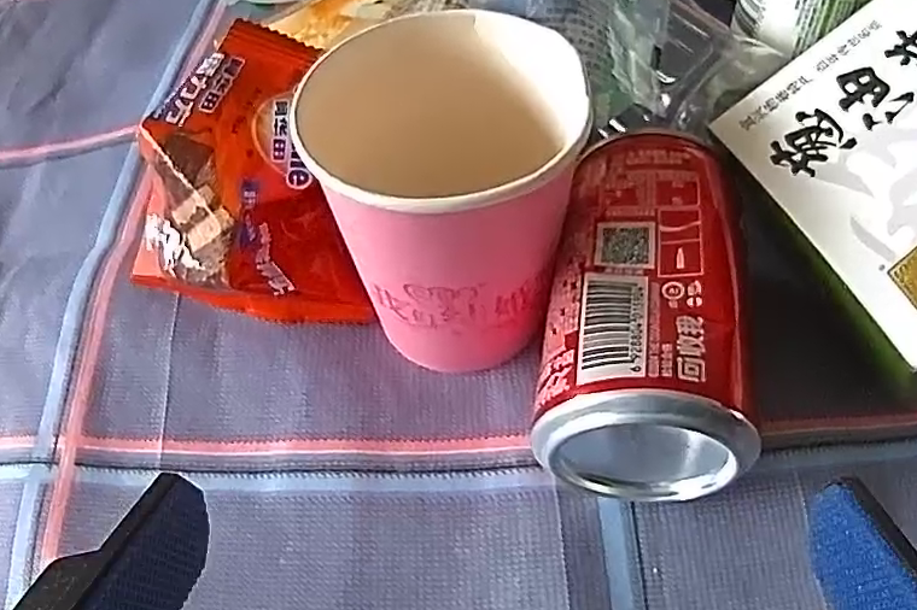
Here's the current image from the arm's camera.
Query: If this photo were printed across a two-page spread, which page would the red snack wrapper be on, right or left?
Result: Left
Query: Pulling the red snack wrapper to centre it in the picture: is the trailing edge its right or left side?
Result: Left
